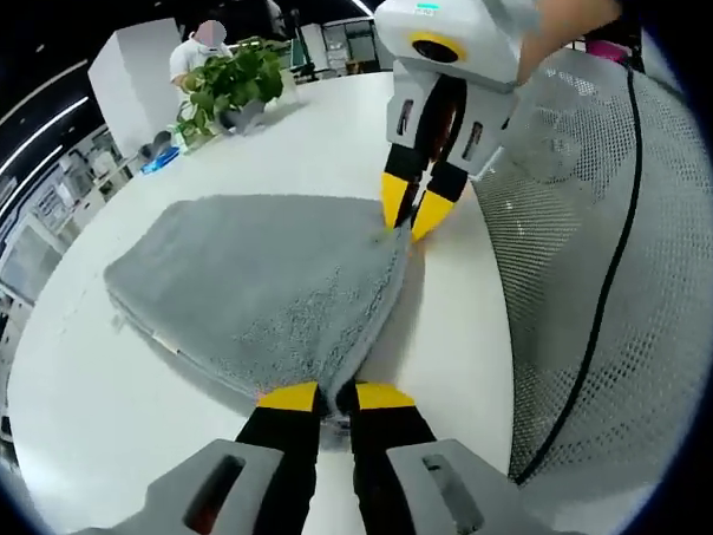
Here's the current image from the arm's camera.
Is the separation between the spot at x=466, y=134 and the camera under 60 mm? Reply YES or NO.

NO.

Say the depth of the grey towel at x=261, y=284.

166 mm or so.

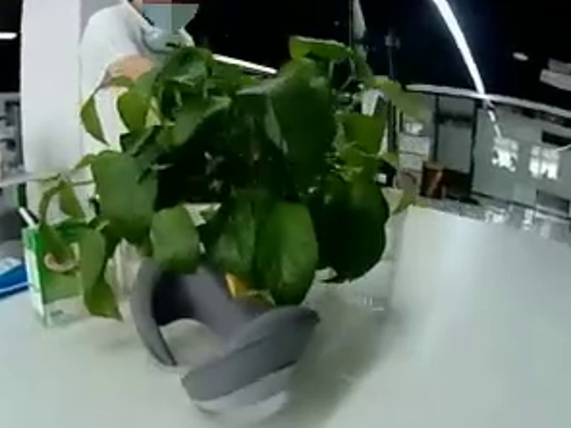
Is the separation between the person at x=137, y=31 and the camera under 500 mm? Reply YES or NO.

NO.

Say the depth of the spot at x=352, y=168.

402 mm or so.

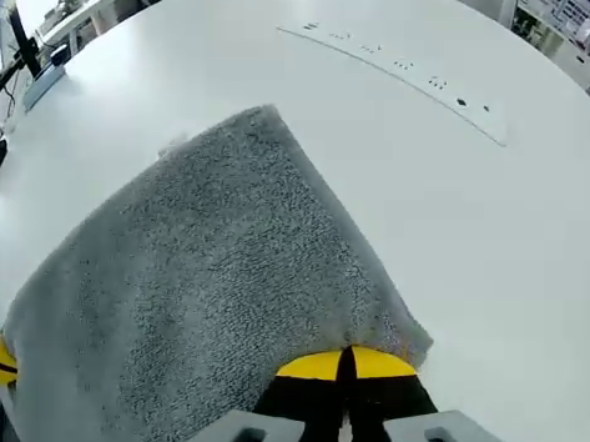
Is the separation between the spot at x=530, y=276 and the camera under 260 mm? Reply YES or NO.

YES.

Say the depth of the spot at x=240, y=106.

193 mm or so.

